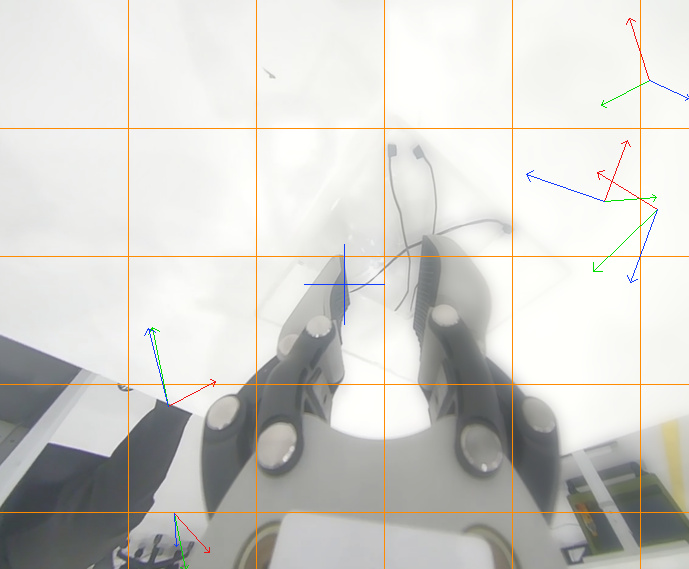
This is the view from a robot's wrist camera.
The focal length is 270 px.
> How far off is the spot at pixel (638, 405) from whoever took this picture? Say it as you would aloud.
Two hundred thirty-five millimetres
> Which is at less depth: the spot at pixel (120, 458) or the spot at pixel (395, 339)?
The spot at pixel (395, 339)
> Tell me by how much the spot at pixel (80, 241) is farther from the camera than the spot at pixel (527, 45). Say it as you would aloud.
Seventy-four millimetres
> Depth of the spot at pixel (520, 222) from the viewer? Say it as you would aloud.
One hundred twenty-eight millimetres
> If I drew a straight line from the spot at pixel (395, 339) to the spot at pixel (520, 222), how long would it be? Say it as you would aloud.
One hundred eleven millimetres
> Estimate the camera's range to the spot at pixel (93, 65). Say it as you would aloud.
One hundred four millimetres
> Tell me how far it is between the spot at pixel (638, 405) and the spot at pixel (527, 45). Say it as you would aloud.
Three hundred thirty-two millimetres
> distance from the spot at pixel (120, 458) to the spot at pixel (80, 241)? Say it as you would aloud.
Eight hundred eighty-five millimetres
